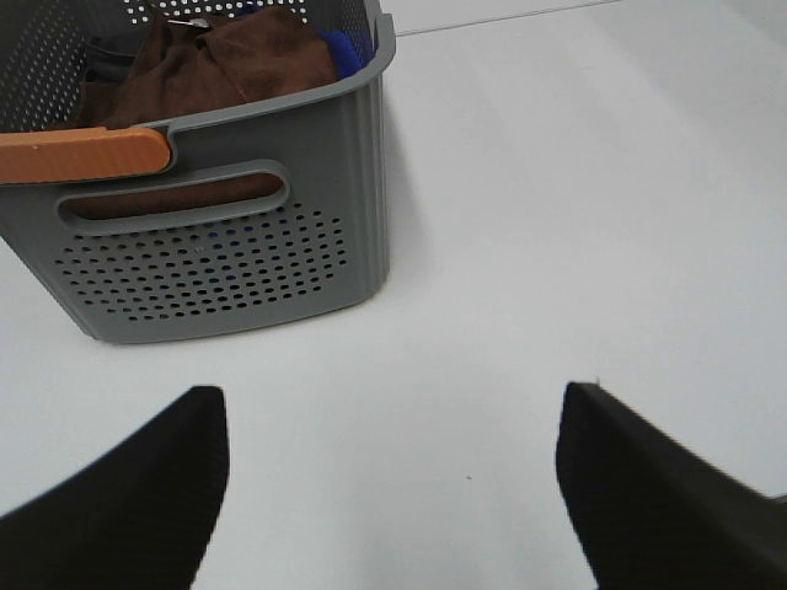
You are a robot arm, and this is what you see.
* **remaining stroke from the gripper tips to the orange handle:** 7.3 inches.
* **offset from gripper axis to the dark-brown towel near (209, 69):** Left 5.1 inches and up 1.9 inches.
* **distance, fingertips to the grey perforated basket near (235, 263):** 10.8 inches.
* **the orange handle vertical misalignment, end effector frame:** Up 0.8 inches.
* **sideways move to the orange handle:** Left 5.6 inches.
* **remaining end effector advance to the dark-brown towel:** 14.8 inches.
